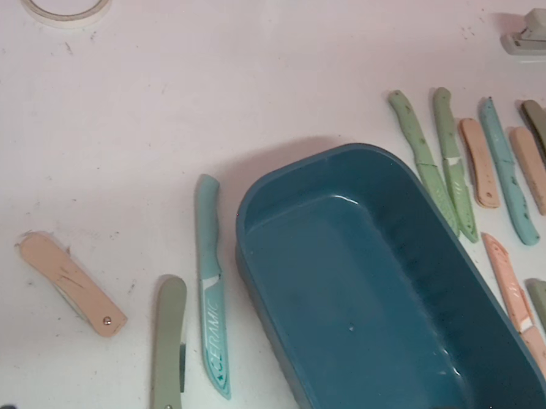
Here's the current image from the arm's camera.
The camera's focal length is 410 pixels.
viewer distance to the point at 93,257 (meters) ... 0.311
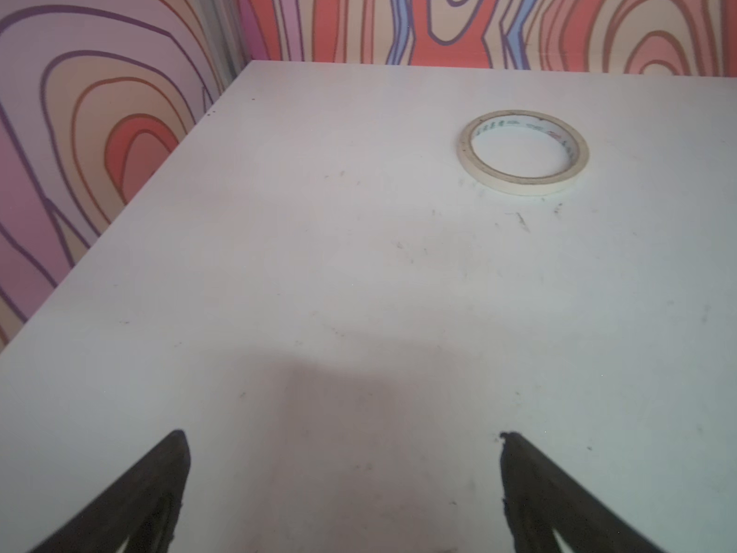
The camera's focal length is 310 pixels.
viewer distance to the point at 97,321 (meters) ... 0.183
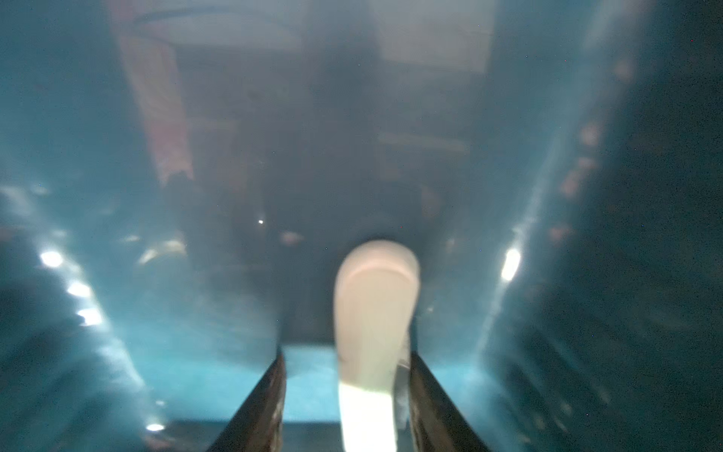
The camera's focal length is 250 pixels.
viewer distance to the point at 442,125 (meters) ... 0.060
